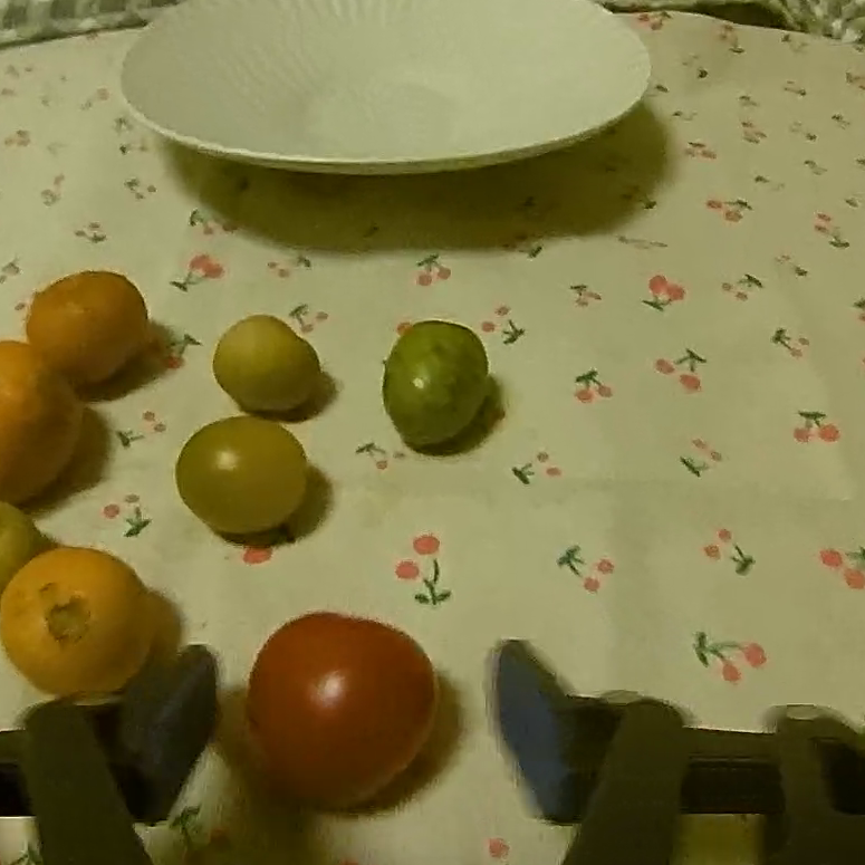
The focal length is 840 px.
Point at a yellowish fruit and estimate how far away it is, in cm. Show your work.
Pixel: (265, 362)
Edge pixels: (227, 329), (307, 408)
Apparent size = √((307 - 227)² + (408 - 329)²) = 112 px
Real size ≈ 3.1 cm
Distance from the camera = focal length · real size / apparent size = 840 · 3.1 / 112 = 23.2 cm
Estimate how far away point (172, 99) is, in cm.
29.9
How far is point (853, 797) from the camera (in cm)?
7.1
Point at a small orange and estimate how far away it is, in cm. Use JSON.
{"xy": [74, 618], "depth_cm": 16.3}
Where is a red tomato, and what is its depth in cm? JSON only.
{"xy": [343, 707], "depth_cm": 14.7}
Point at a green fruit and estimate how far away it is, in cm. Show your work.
Pixel: (436, 383)
Edge pixels: (438, 320), (438, 453)
Apparent size = 453 - 320 = 133 px
Real size ≈ 3.5 cm
Distance from the camera = focal length · real size / apparent size = 840 · 3.5 / 133 = 22.1 cm
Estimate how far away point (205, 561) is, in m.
0.20
